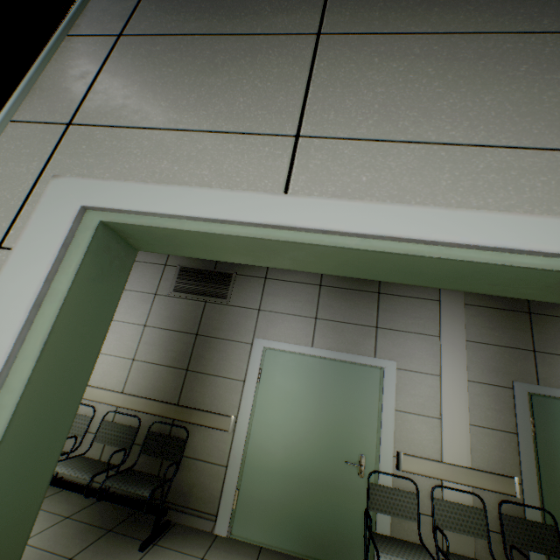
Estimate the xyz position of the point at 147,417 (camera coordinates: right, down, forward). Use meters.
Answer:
(-1.73, 1.80, 3.65)

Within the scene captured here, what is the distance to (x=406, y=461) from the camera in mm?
3158

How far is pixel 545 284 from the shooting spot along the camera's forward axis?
0.71 m

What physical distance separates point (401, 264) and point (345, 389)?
10.3 feet

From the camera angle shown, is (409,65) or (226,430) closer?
(409,65)

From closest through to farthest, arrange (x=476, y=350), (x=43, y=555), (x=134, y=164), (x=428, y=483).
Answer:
(x=134, y=164) → (x=43, y=555) → (x=428, y=483) → (x=476, y=350)

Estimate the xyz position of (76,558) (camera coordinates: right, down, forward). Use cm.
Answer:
(-174, 238, 239)

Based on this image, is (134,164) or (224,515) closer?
(134,164)

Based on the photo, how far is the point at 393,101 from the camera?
0.87 metres

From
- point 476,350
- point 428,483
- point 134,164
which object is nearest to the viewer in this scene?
point 134,164

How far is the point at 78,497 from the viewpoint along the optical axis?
3.33m

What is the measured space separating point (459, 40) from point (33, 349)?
5.15 feet

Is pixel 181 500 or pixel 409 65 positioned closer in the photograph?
pixel 409 65

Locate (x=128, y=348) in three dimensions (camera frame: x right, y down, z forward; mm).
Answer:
(-2173, 983, 4008)

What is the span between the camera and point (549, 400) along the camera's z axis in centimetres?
324

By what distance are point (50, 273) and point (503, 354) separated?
14.6 feet

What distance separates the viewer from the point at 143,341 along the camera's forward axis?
4023 millimetres

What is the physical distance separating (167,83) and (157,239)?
1.96 feet

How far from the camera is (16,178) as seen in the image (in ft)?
3.02

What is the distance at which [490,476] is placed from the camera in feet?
9.95

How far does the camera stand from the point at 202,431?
11.6 ft

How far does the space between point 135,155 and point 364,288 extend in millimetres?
3515

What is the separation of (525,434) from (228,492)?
343 centimetres
